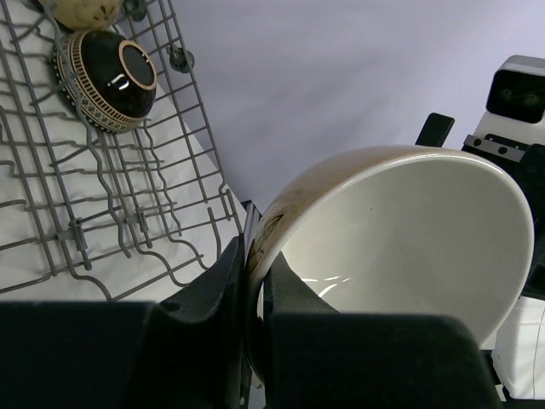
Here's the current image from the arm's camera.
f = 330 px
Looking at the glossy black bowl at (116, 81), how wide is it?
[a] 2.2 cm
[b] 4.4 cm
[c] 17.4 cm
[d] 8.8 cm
[d]
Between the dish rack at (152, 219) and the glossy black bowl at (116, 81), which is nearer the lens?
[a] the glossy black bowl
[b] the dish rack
[a]
